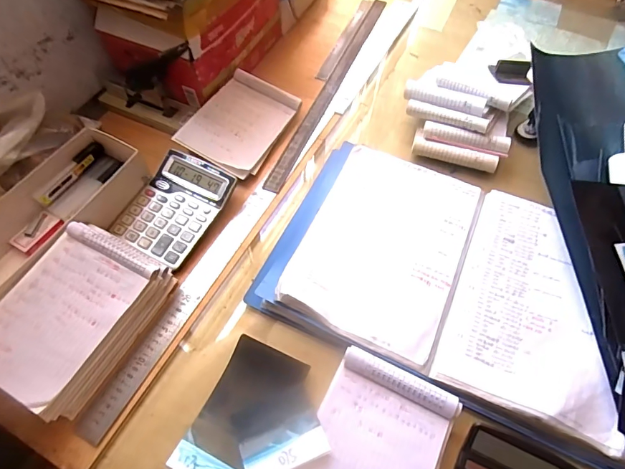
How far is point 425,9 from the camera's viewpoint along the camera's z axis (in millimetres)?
920

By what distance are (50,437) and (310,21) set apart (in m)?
0.888

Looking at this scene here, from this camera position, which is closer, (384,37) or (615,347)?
(615,347)

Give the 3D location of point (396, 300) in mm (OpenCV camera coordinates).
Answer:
(111, 88, 541)

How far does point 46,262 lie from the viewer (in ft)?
1.707

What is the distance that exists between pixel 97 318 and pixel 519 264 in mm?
551

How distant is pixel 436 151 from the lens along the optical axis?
66.9 centimetres

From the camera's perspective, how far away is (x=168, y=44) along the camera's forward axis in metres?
0.651

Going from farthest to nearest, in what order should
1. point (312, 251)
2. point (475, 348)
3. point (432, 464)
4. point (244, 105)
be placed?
point (244, 105) > point (312, 251) > point (475, 348) > point (432, 464)

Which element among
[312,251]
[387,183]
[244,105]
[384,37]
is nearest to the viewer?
[312,251]

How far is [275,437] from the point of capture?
45.9 cm

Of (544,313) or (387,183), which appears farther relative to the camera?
(387,183)

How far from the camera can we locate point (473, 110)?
2.156 ft

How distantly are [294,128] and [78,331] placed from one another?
46.6 centimetres

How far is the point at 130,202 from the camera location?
631 mm

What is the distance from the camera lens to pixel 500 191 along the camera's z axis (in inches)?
24.51

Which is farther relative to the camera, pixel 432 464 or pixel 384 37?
pixel 384 37

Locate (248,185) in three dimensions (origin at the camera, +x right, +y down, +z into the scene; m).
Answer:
(-0.105, -0.080, 0.667)

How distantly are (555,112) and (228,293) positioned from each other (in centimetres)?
57.5

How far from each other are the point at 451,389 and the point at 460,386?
11mm

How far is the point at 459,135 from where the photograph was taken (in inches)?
25.89

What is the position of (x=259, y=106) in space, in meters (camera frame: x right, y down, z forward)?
(-0.095, -0.228, 0.730)

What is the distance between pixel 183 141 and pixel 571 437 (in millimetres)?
654
